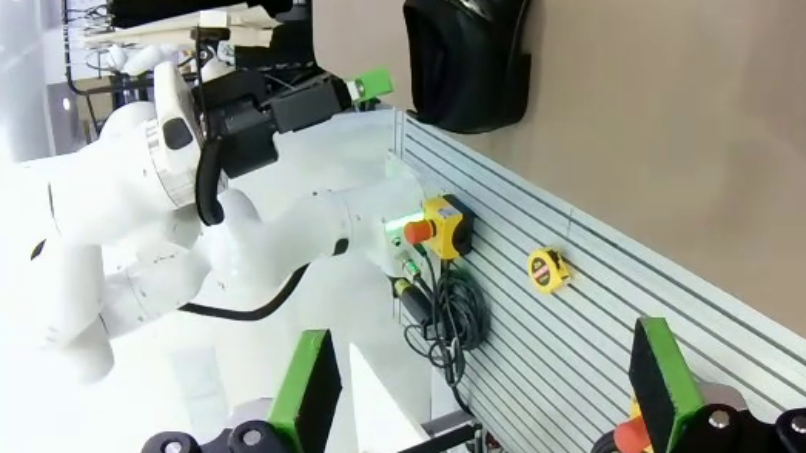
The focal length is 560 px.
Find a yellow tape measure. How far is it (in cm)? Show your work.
Position in the image: (547, 268)
Endpoints: (533, 250), (560, 287)
Apparent size = sqrt((560 - 533)^2 + (287 - 250)^2) = 46 px
Physical size: about 6.2 cm
Depth = focal length * physical size / apparent size = 560 * 6.2 / 46 = 75.5 cm
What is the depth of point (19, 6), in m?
3.347
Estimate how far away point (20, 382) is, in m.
1.247
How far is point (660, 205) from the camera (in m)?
0.402
